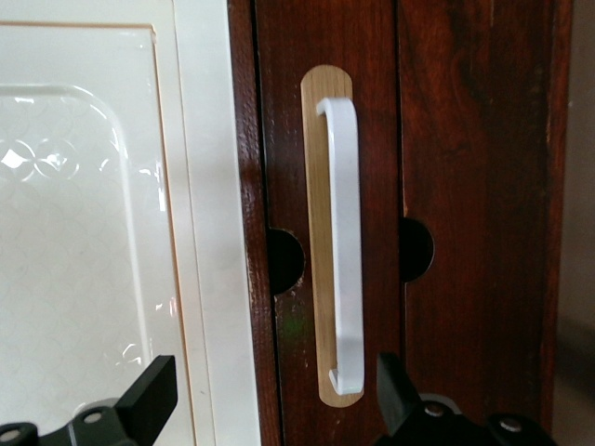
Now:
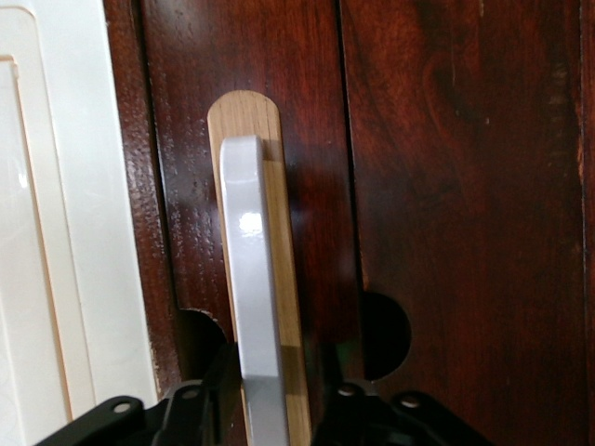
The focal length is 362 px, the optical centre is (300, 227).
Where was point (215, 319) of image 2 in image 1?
[295, 236]
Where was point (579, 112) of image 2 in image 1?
[549, 99]
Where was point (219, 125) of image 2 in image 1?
[310, 90]
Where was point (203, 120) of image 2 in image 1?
[296, 86]
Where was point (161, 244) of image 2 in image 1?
[260, 178]
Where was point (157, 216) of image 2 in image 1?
[258, 156]
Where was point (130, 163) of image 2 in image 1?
[240, 114]
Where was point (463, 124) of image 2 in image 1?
[475, 102]
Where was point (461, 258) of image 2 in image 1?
[469, 196]
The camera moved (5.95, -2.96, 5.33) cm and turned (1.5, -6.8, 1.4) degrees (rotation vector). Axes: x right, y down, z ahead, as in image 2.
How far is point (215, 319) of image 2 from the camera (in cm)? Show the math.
Same point in image 1: (295, 236)
Lens distortion: small
Without the rotation = (295, 236) rotated by (-1.5, 6.8, -1.4) degrees = (338, 245)
Disparity in x = 338 - 215 = 123 px
Pixels from centre = 338 - 300 = 38 px
Depth = (focal length · move right - pixels from centre · move ahead) / disparity = (362 · 5.95 - 38 · 5.33) / 123 = (2153.9 - 202.54) / 123 = 1951.36 / 123 = 15.9 cm
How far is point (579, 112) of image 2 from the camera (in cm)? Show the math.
Same point in image 1: (549, 99)
Lens distortion: small
Without the rotation = (549, 99) rotated by (-1.5, 6.8, -1.4) degrees = (612, 91)
Disparity in x = 612 - 579 = 33 px
Pixels from centre = 612 - 300 = 312 px
Depth = (focal length · move right - pixels from centre · move ahead) / disparity = (362 · 5.95 - 312 · 5.33) / 33 = (2153.9 - 1662.96) / 33 = 490.94 / 33 = 14.9 cm
